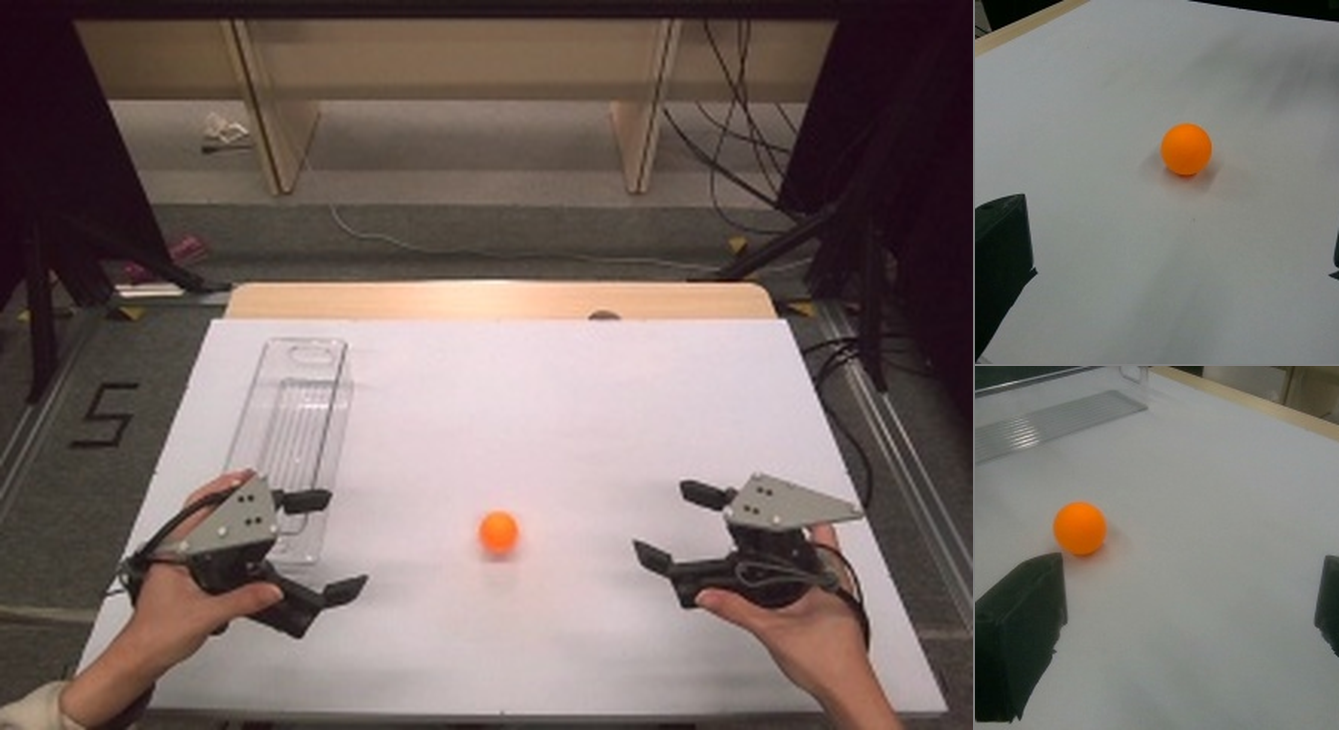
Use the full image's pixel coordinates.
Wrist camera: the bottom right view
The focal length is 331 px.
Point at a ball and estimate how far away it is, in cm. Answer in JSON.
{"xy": [1081, 527], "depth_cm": 24.0}
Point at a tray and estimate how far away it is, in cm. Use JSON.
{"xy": [1028, 402], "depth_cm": 36.3}
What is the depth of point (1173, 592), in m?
0.240
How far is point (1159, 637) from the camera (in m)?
0.213
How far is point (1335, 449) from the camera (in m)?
0.391
